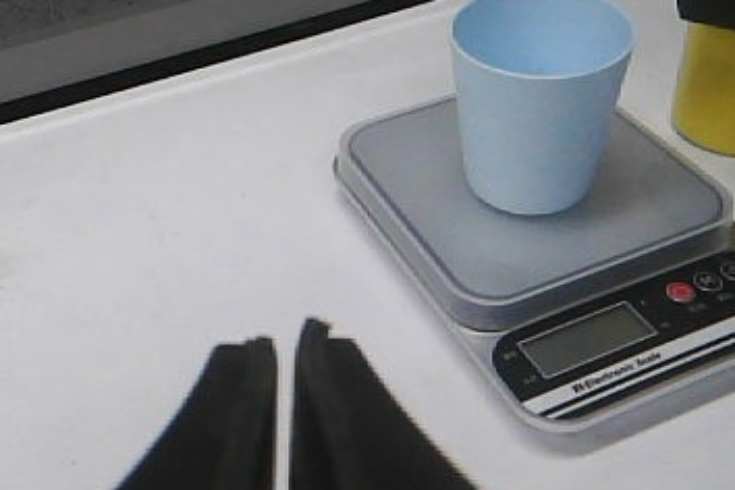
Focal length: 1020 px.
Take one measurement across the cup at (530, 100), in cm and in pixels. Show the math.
True span ≈ 6.4 cm
Endpoints: (457, 100), (615, 100)
Apparent span = 615 - 457 = 158 px
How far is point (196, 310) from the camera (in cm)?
48.3
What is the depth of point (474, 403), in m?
0.425
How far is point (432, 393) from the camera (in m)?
0.432
